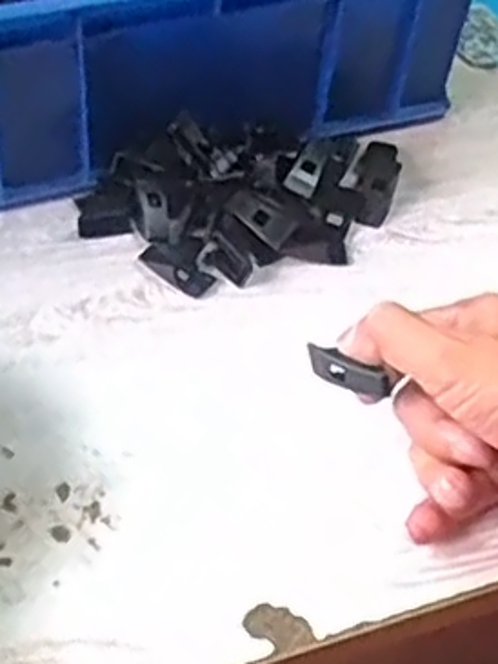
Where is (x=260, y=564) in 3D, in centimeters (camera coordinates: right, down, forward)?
(0.4, 9.6, 43.1)

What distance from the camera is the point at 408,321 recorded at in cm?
41.2

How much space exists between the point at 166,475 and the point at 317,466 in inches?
2.65

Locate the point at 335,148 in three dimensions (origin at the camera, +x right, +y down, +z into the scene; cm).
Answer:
(5.2, -11.1, 61.0)

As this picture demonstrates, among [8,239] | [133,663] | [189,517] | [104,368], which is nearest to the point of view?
[133,663]

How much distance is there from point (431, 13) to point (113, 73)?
0.625 feet

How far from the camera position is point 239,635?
0.41 meters

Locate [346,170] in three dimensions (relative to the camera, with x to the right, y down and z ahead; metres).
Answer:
(0.057, -0.096, 0.601)

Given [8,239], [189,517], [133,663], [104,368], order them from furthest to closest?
[8,239] > [104,368] > [189,517] > [133,663]

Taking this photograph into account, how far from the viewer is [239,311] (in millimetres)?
520

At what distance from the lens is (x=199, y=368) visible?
0.50 m

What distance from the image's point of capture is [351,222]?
572mm

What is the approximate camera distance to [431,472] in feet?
1.43

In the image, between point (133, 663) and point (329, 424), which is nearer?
point (133, 663)

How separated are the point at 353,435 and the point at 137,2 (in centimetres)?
23.3

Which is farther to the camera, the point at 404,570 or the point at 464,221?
the point at 464,221

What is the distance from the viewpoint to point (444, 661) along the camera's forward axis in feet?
2.50

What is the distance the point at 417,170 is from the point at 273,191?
10.1 centimetres

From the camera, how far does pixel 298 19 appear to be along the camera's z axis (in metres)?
0.58

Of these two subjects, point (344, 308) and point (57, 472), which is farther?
point (344, 308)

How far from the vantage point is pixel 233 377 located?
49.2 centimetres

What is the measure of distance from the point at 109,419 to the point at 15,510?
62mm

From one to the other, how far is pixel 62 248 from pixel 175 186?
0.07 m
